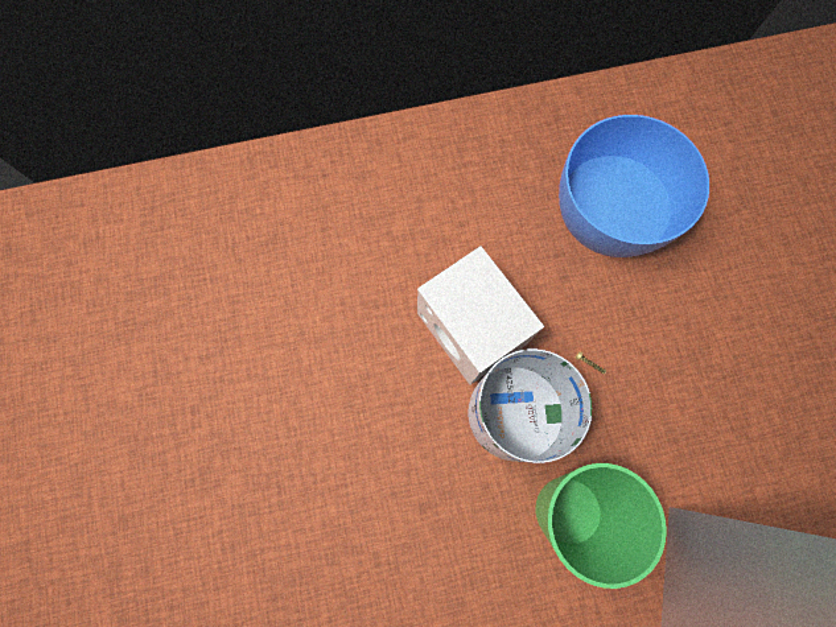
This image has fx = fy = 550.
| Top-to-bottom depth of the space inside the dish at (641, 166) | 58 millimeters |
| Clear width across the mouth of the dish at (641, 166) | 131 millimeters |
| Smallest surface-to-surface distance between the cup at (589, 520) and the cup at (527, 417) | 13 millimeters |
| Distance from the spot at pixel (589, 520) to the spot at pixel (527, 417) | 106 millimeters |
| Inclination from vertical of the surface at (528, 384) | 90 degrees |
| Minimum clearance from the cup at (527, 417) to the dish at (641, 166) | 133 millimeters |
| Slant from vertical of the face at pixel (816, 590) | 0 degrees |
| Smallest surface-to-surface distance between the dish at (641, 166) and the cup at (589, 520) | 205 millimeters |
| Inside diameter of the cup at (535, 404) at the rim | 87 millimeters |
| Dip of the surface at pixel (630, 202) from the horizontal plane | 0 degrees |
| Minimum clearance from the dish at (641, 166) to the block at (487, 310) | 102 millimeters |
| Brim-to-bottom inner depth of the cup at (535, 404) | 85 millimeters |
